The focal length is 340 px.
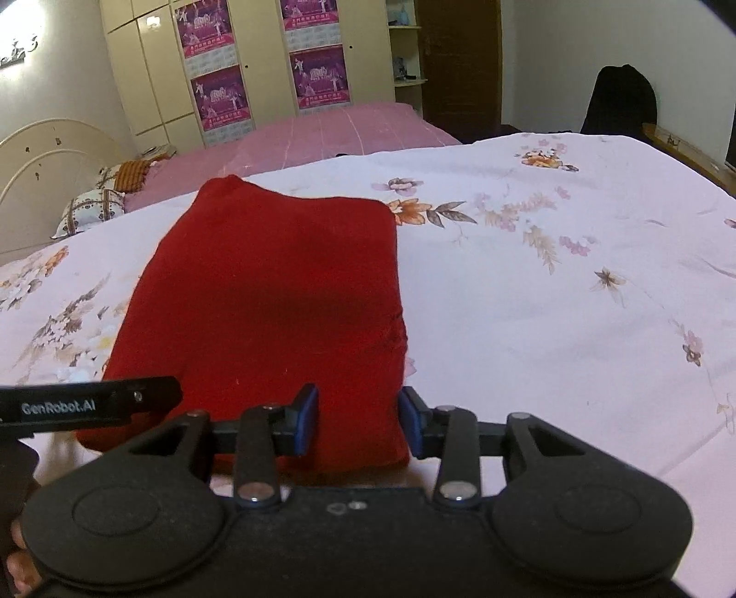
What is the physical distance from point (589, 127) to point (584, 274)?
222.2 cm

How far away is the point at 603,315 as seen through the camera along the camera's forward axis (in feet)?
0.708

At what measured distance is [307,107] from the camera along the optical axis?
86.09 inches

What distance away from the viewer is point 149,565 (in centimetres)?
3.3

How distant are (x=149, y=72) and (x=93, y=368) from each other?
266.4cm

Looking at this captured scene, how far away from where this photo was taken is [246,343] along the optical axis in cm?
17.8

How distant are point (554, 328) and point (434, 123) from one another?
3.133 metres

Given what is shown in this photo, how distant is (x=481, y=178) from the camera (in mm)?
390

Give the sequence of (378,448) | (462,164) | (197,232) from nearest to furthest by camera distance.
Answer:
(378,448) < (197,232) < (462,164)

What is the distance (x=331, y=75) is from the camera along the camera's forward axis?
6.699ft

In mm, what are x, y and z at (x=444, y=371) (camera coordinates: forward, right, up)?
(207, 55, -37)

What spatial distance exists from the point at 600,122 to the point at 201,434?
2424 mm

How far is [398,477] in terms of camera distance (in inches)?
5.79

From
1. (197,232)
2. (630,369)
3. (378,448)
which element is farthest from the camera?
(197,232)

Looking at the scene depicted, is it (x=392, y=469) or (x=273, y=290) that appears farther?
(x=273, y=290)

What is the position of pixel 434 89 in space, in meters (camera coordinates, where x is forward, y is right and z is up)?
(2.548, 0.696, 2.004)

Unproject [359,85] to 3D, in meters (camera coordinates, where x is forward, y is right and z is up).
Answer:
(2.130, 0.020, 1.679)

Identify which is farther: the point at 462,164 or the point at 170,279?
the point at 462,164

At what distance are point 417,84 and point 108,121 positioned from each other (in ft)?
7.968

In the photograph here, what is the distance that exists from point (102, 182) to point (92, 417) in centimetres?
209.8

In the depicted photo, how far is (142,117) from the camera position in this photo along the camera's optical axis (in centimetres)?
192.3

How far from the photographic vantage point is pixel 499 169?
1.310 ft

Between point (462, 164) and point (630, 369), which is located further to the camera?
point (462, 164)
